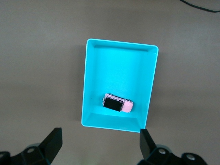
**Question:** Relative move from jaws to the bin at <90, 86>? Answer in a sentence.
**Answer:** For the tool tip to get to the bin at <90, 86>, move it 69 mm left, 3 mm up and 382 mm forward.

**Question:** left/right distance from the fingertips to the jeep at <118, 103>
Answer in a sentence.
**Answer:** For the fingers to line up with the jeep at <118, 103>, the hand should shift 45 mm right.

